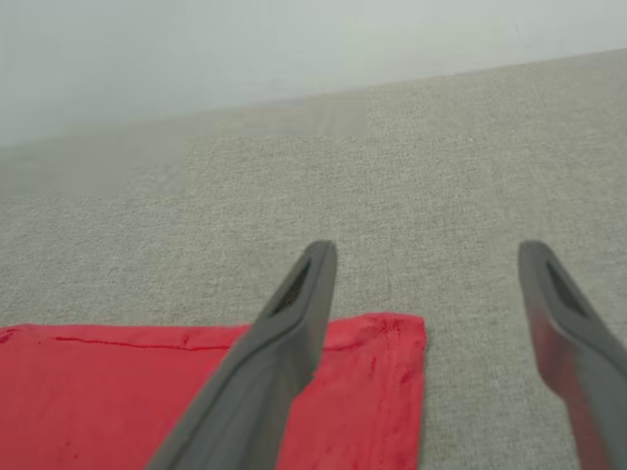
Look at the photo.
Tell me the depth offset from the spot at pixel (53, 223) to the spot at pixel (501, 26). Give it in millimeters. Tell me briefly.
Around 149 millimeters deeper.
i need the depth for the spot at pixel (76, 414)
Give it in millimeters. Tell me briefly.
The depth is 219 millimeters.
How far does the spot at pixel (254, 272) lie from the point of view of this shot (millimeters)? Tell me briefly.
251 millimeters, roughly.
which one is more distant the spot at pixel (408, 136) or the spot at pixel (290, 11)
Tell me briefly.
The more distant is the spot at pixel (290, 11).
Depth estimate for the spot at pixel (411, 27), please. Give it in millimeters. Tell me briefly.
The depth is 507 millimeters.
Estimate the distance that separates the spot at pixel (501, 26) and the spot at pixel (411, 27). Give it in millimeters. Tell me briefly.
I'd say 104 millimeters.
